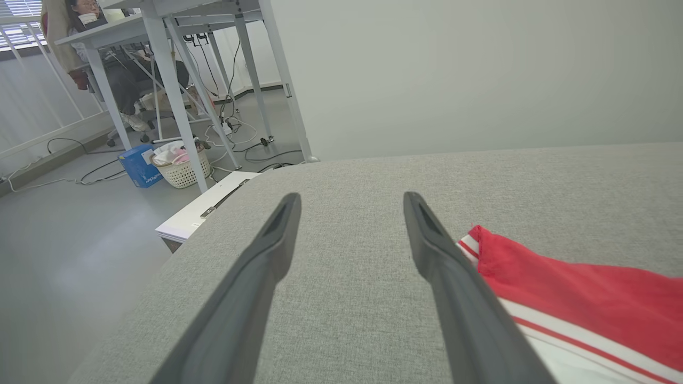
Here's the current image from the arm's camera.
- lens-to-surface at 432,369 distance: 17.4 cm.
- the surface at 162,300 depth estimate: 27.7 cm.
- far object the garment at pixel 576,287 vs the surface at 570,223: The surface at 570,223.
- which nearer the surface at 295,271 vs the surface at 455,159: The surface at 295,271.
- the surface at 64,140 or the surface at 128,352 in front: The surface at 128,352.
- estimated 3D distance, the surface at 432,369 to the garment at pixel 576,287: 11.1 cm.
